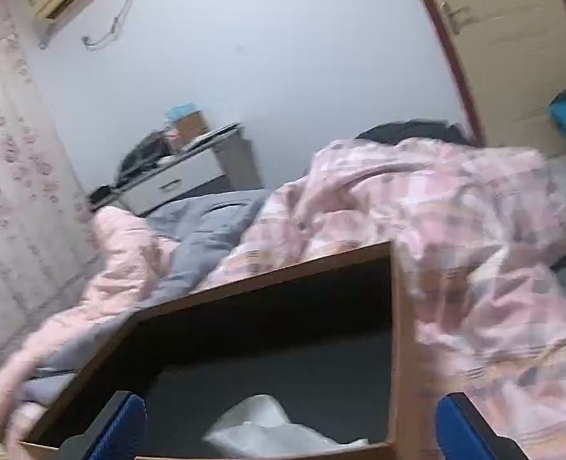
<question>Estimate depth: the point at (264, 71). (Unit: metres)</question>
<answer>approximately 2.030 m</answer>
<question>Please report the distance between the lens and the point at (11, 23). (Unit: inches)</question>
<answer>approximately 68.5 in</answer>
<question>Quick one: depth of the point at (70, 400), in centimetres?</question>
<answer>approximately 29.7 cm</answer>
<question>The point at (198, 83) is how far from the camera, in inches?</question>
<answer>approximately 82.7 in</answer>
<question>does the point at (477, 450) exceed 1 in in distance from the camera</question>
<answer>yes</answer>
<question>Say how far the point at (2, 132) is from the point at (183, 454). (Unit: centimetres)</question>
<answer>approximately 201.4 cm</answer>
